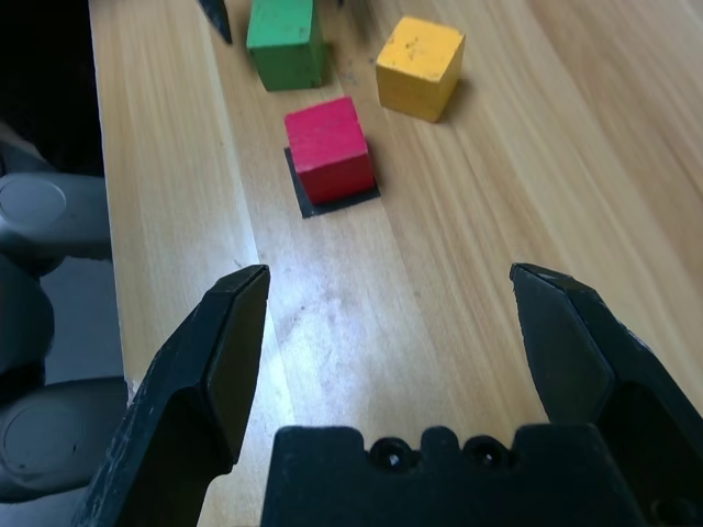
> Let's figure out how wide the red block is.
40 millimeters
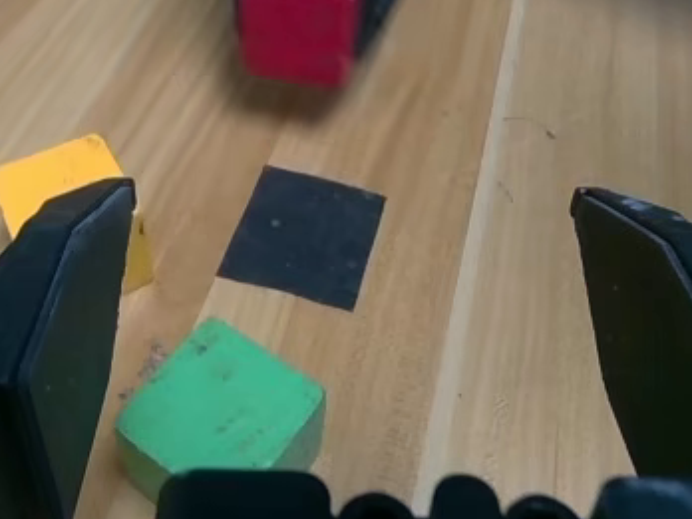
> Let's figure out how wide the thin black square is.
48 millimeters
